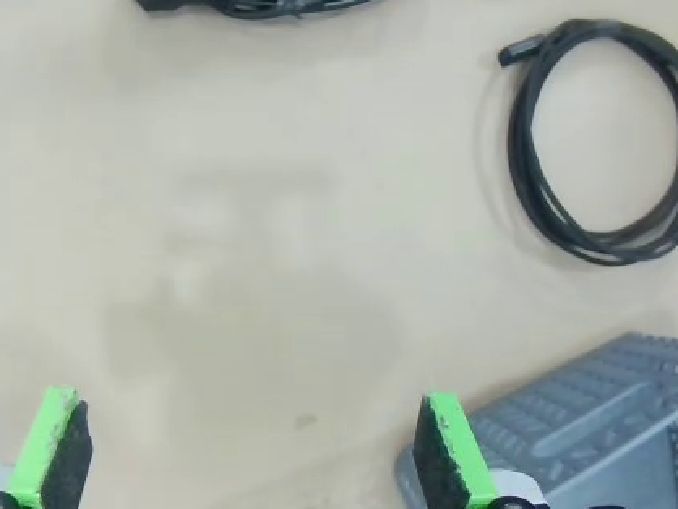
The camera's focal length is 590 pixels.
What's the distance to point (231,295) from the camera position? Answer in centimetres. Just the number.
32.4
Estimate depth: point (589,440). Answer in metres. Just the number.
0.261
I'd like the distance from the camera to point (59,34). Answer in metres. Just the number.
0.298
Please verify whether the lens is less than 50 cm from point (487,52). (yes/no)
yes
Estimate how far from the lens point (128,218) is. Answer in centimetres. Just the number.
31.1
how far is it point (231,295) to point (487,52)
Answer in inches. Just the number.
8.4
